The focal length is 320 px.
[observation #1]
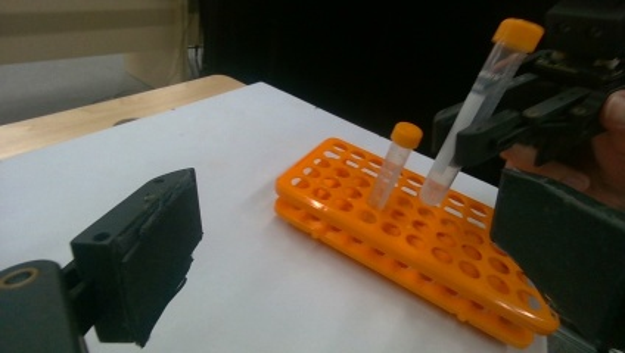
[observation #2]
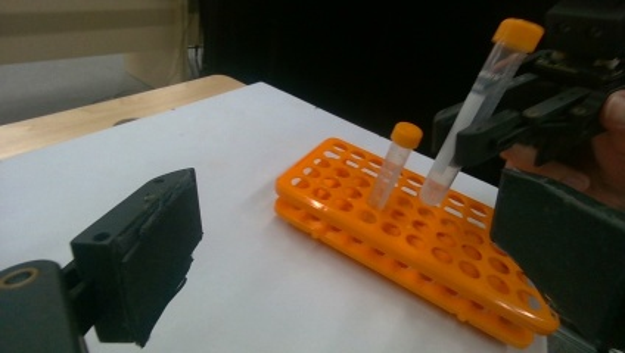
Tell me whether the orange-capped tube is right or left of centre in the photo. right
